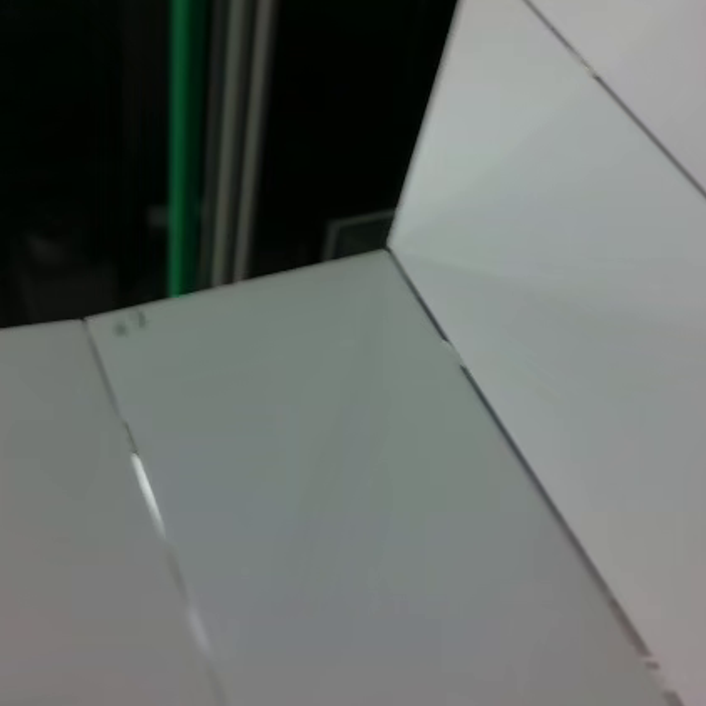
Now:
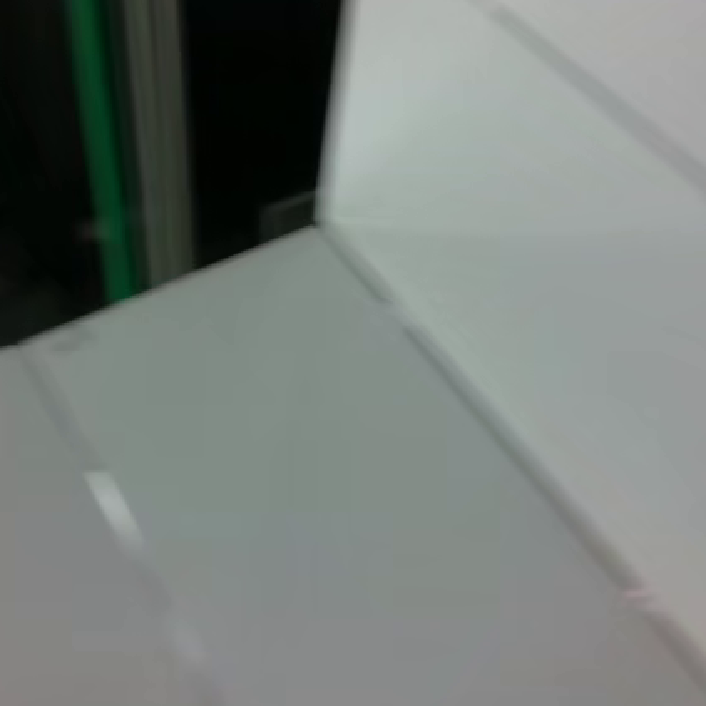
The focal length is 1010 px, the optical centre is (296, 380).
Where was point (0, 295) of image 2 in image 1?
[59, 265]
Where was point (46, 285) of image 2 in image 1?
[105, 262]
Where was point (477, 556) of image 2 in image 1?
[496, 601]
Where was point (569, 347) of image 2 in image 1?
[623, 410]
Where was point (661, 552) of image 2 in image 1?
[682, 630]
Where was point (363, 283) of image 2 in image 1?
[424, 313]
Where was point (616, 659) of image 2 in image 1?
out of view
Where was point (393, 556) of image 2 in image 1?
[413, 587]
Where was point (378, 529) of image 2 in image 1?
[402, 558]
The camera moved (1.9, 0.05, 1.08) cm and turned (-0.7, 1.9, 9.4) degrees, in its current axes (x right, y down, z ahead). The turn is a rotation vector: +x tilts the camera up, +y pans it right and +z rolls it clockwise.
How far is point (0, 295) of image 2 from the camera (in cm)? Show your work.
In image 1: (59, 265)
Lens distortion: small
Corrected for the turn = (59, 265) rotated by (0.7, -1.9, -9.4) degrees = (6, 295)
Parallax in x = 6 - 0 = 6 px, too small to triangulate
Depth: about 347.2 cm
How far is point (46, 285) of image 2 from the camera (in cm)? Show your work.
In image 1: (105, 262)
Lens distortion: small
Corrected for the turn = (105, 262) rotated by (0.7, -1.9, -9.4) degrees = (52, 284)
Parallax in x = 52 - 46 = 6 px, too small to triangulate
Depth: about 350.9 cm
